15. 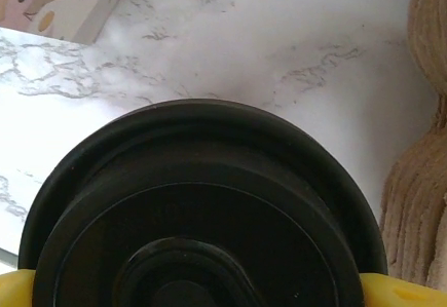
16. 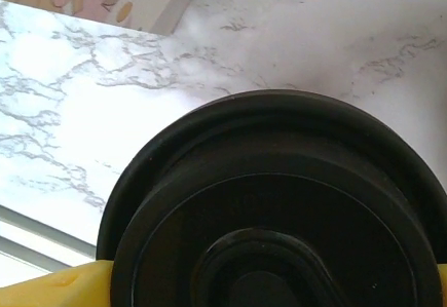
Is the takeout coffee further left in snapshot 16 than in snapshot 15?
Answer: No
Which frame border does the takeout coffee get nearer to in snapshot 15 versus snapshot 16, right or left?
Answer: Left
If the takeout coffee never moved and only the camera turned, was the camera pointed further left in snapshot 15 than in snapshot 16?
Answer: No
